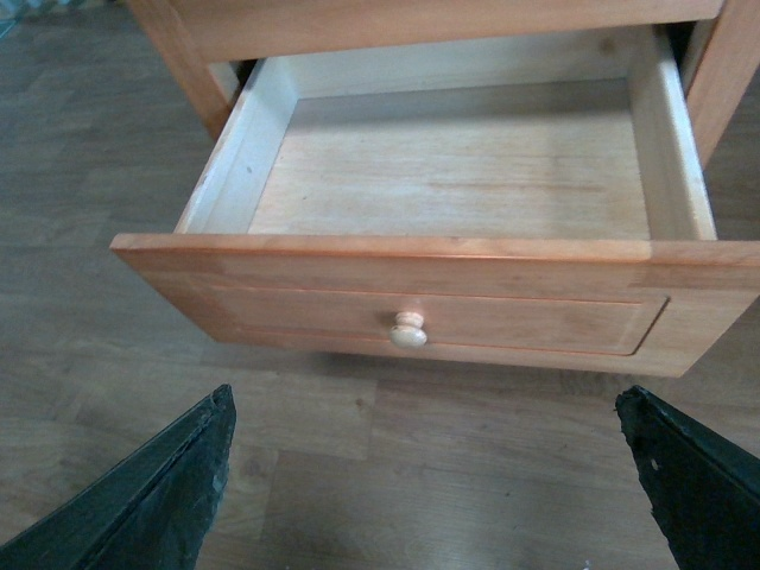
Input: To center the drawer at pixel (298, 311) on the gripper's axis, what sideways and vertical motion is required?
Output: left: 6.7cm, then down: 11.1cm
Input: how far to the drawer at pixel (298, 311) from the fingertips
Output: 24.6cm
